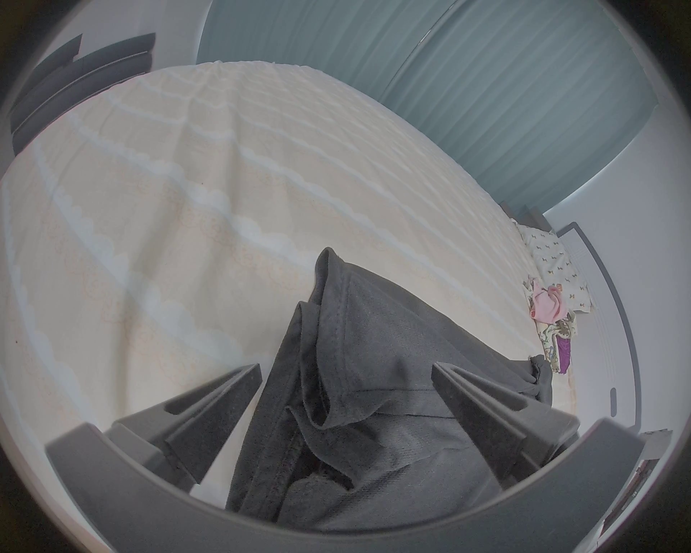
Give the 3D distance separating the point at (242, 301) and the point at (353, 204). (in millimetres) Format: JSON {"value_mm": 143}
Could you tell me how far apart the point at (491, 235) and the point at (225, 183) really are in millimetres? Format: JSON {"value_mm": 624}
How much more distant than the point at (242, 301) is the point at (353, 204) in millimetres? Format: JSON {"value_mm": 90}
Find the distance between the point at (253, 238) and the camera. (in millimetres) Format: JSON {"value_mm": 117}
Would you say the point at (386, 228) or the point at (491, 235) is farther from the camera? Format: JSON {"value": "point at (491, 235)"}
